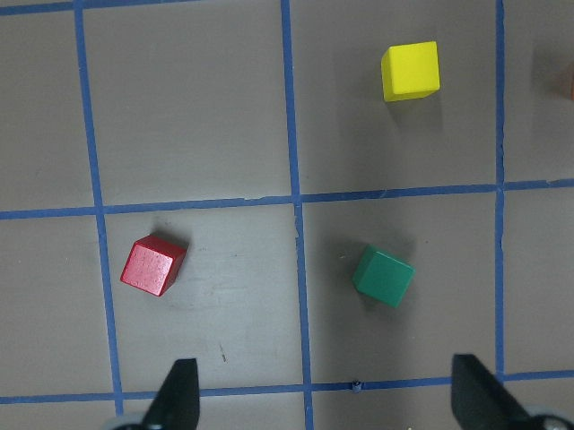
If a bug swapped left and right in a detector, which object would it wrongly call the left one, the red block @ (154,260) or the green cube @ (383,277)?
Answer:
the green cube
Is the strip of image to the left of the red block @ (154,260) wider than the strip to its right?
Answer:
no
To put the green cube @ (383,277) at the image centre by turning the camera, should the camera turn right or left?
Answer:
right
